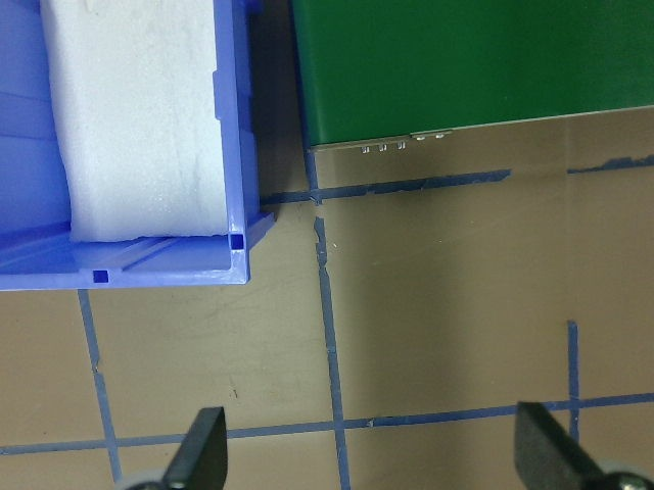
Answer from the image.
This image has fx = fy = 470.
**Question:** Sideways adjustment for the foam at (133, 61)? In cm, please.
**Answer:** left 17.7 centimeters

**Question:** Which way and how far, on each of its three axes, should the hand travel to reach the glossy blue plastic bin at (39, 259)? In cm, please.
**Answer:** left 23.4 centimeters, up 2.5 centimeters, forward 20.1 centimeters

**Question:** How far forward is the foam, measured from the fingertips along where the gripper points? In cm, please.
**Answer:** approximately 25.2 centimeters

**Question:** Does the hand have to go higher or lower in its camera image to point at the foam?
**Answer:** up

